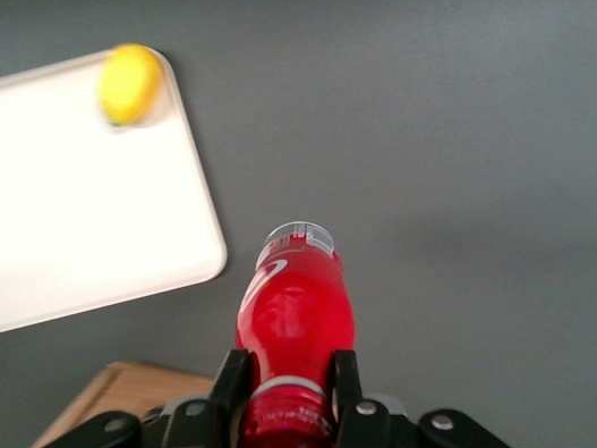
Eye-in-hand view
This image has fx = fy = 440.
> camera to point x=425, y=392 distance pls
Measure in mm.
542 millimeters
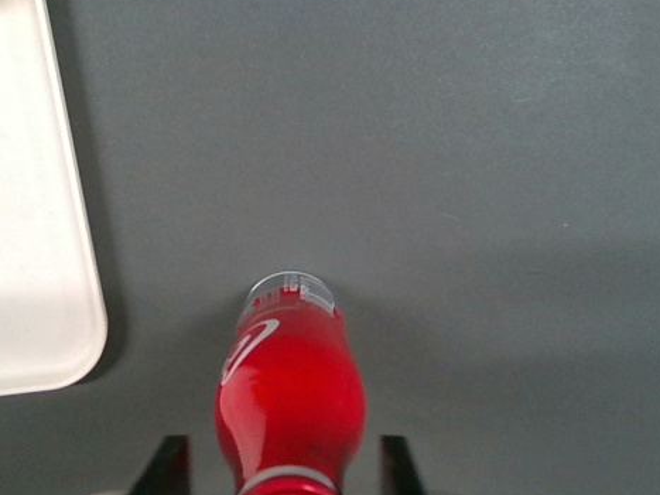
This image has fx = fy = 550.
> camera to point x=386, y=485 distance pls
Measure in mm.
129 millimeters
